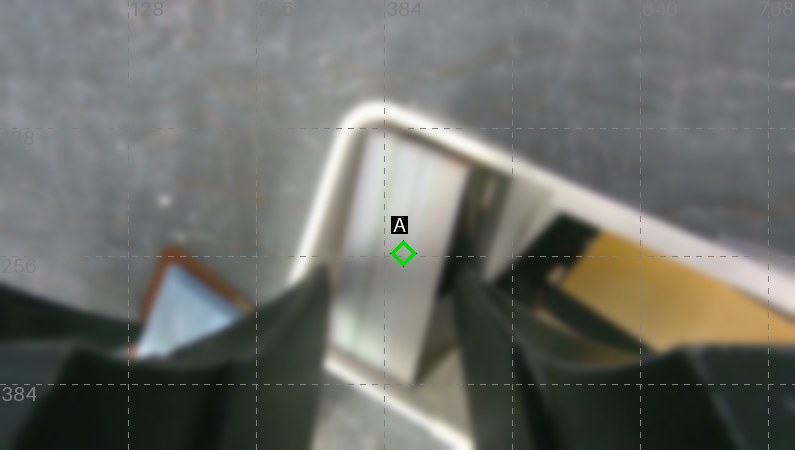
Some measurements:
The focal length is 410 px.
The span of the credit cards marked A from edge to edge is 3.4 centimetres.
